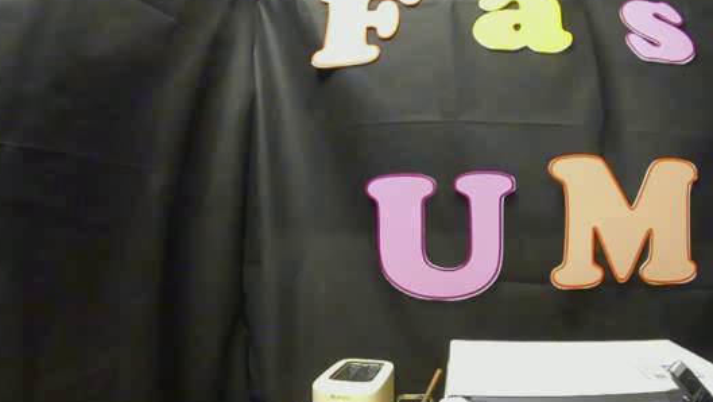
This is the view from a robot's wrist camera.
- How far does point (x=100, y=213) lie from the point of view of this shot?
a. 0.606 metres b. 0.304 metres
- a.
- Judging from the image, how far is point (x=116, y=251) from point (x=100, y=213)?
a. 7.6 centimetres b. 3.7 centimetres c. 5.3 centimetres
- a.
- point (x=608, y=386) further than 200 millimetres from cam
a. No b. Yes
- b.
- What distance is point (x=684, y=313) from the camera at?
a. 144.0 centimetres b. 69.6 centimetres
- b.
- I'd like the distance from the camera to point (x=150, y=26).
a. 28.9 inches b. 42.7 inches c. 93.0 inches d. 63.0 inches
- a.
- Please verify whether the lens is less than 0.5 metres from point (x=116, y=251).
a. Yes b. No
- b.
